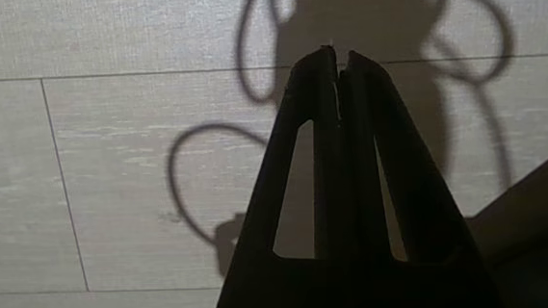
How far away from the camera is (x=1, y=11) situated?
1.444 feet

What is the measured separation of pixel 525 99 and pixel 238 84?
21.4cm

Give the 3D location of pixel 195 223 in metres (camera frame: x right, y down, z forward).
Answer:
(-0.063, 0.056, 0.518)

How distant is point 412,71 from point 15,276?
0.377 metres

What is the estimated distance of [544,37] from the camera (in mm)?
437

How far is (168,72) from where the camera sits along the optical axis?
45.7 cm

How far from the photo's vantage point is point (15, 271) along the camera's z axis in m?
0.549

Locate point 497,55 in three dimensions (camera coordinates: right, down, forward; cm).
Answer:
(16.2, -7.2, 44.4)

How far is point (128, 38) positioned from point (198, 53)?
0.052 meters

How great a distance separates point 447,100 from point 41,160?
12.48 inches

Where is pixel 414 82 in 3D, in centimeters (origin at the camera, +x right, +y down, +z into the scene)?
(10.4, -5.4, 45.6)

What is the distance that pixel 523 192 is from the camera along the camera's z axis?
0.496 m

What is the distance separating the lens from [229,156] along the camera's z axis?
489 millimetres

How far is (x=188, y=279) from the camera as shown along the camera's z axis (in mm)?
545

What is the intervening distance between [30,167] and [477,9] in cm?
36.1

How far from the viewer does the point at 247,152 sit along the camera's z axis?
487 millimetres

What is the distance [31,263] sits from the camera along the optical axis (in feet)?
1.784

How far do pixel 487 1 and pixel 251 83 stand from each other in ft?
0.583
